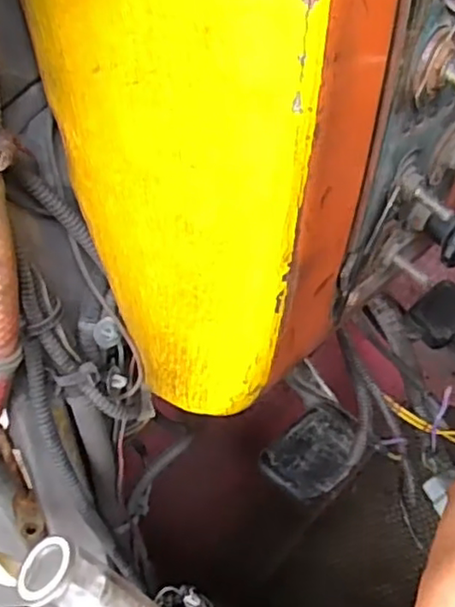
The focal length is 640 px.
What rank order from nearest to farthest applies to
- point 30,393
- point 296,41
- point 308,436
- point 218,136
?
point 296,41 < point 218,136 < point 30,393 < point 308,436

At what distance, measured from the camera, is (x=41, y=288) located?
0.970ft

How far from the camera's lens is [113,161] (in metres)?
0.25

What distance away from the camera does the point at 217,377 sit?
0.913ft

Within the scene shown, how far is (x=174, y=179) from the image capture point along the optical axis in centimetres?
23.0

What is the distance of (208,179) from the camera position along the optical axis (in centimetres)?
21.8

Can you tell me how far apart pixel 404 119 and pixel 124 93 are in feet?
0.33

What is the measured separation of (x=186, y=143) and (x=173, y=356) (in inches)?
4.49

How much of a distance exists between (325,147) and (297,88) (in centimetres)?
2.4

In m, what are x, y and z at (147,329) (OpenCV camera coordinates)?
(-0.038, 0.012, 0.304)

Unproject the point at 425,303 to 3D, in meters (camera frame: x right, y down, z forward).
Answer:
(0.216, 0.000, 0.708)

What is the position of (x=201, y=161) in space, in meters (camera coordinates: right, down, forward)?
(-0.009, -0.048, 0.216)

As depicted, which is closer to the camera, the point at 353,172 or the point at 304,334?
the point at 353,172

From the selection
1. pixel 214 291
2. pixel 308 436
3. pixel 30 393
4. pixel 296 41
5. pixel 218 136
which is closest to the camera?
pixel 296 41

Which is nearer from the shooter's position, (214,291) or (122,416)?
(214,291)

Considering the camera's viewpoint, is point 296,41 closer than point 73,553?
Yes

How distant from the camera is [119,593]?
0.30 metres

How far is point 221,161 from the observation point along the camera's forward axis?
8.23 inches

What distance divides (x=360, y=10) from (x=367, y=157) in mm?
58

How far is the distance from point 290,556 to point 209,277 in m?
0.50

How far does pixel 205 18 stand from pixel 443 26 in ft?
0.28

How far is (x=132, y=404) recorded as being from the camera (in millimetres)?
346

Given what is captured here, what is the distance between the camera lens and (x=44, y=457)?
33.2cm
